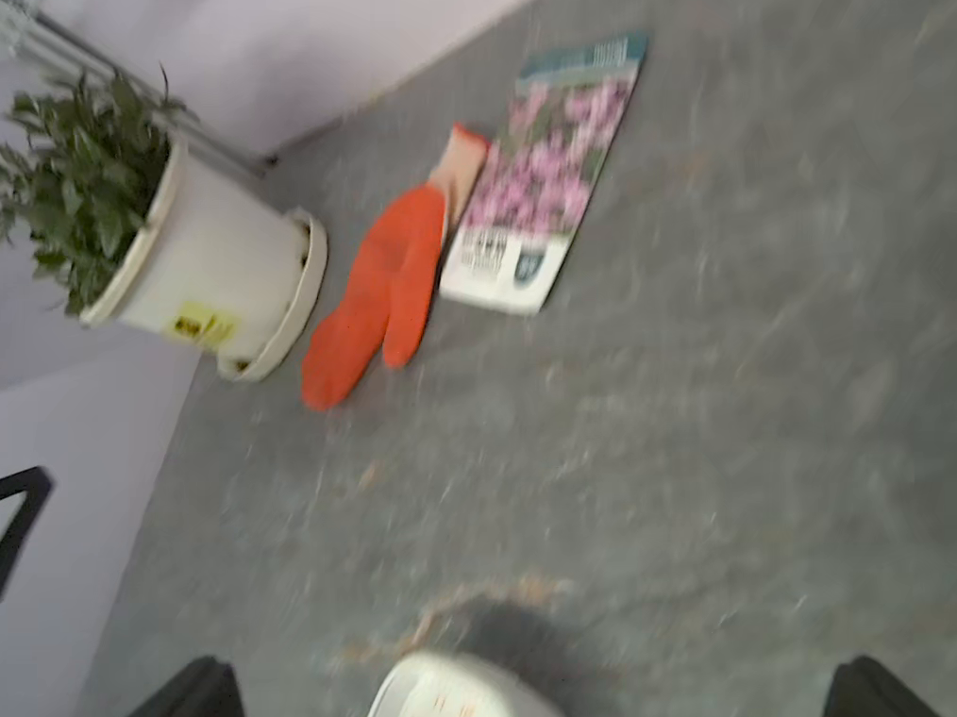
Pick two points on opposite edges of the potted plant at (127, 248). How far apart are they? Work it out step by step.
Physical size: about 15.9 cm
Edges: (66, 312), (208, 166)
Apparent size = sqrt((208 - 66)^2 + (312 - 166)^2) = 204 px
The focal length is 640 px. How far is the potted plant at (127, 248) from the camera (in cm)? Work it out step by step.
Depth = focal length * physical size / apparent size = 640 * 15.9 / 204 = 49.9 cm
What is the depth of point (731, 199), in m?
0.29
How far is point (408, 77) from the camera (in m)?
0.61
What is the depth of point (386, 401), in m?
0.43
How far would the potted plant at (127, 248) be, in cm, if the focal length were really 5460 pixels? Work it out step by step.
Depth = focal length * physical size / apparent size = 5460 * 15.9 / 204 = 425.6 cm
